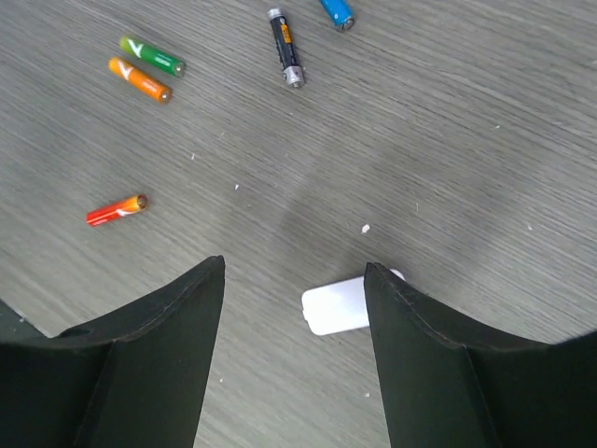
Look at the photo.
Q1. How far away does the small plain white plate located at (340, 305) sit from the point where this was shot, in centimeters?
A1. approximately 20.6 cm

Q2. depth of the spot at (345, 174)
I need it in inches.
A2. approximately 8.0 in

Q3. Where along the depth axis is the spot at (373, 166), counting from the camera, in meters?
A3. approximately 0.198 m

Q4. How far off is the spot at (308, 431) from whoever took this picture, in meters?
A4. approximately 0.221 m

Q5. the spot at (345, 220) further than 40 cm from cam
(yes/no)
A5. no

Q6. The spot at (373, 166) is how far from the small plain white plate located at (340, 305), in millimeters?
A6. approximately 79 mm

